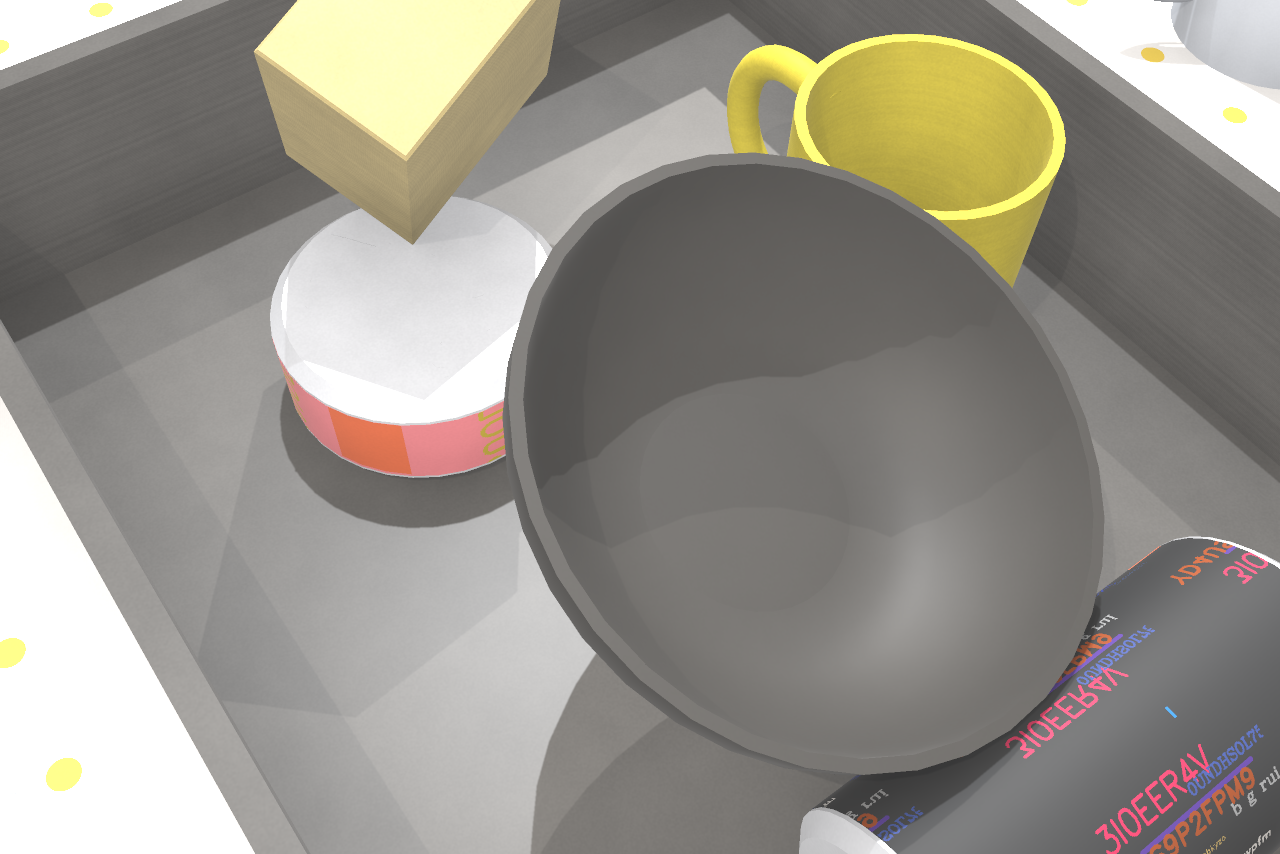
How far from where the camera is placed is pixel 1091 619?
295mm

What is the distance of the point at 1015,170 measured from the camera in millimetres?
368

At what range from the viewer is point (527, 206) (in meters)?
0.438

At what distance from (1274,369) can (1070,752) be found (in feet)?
0.530

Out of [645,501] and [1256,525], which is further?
[1256,525]

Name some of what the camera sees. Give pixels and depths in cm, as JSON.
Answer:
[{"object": "bowl", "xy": [802, 466], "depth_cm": 32.0}]

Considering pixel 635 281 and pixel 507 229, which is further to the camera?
pixel 507 229

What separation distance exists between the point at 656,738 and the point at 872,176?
184mm

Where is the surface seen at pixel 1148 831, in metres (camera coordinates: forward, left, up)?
(0.258, -0.101, -0.080)

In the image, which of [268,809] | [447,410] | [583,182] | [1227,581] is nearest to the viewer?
[268,809]

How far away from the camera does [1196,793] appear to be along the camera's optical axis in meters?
0.263

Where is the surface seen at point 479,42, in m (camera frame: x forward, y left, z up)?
(0.321, 0.040, 0.095)

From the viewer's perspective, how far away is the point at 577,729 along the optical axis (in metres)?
0.333

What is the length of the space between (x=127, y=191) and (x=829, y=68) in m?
0.220

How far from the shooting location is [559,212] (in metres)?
0.437

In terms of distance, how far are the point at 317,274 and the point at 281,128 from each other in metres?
0.042

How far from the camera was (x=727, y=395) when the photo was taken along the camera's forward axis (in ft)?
1.051

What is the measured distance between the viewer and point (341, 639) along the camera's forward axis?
0.346m
